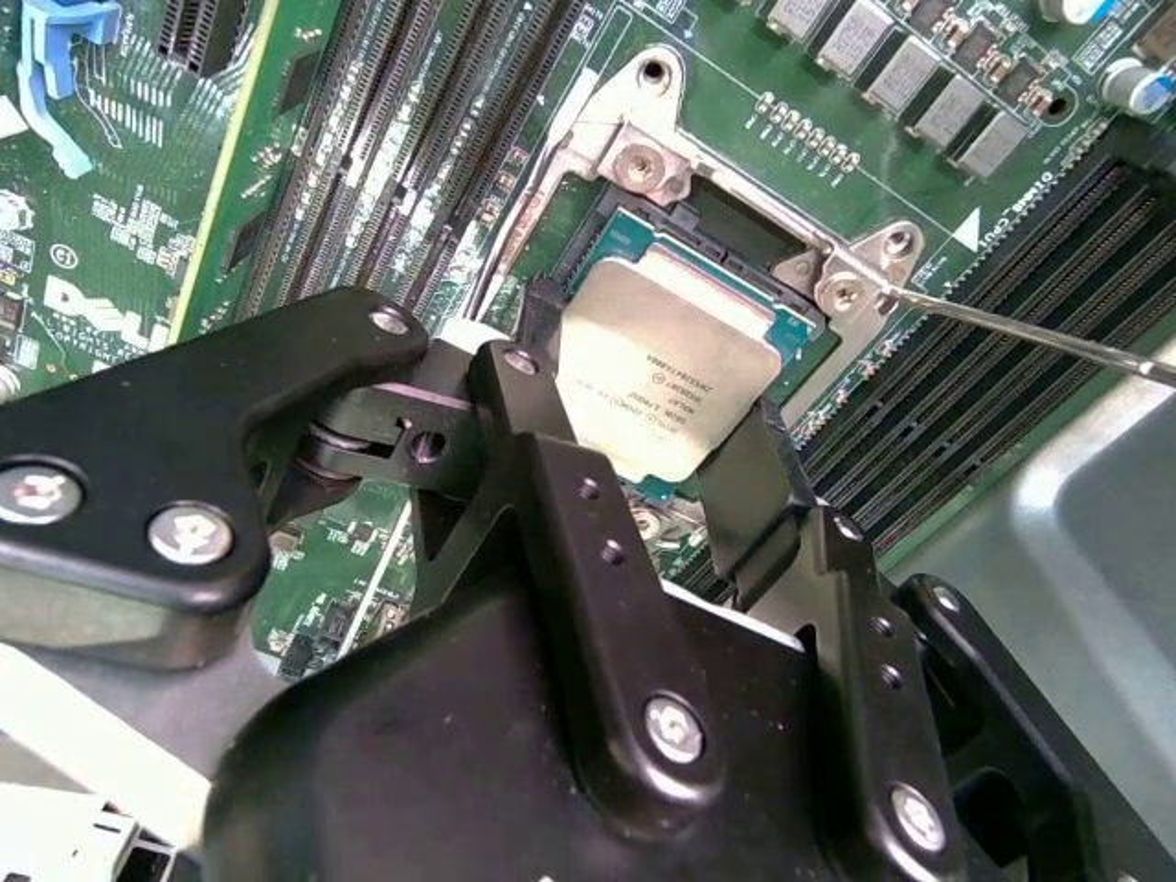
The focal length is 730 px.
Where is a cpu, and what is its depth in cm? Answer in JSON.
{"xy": [666, 366], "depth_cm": 14.5}
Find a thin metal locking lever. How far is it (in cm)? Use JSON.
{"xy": [1031, 333], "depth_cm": 10.8}
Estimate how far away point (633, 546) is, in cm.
8.2
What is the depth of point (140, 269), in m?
0.14
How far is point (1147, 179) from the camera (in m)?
0.13
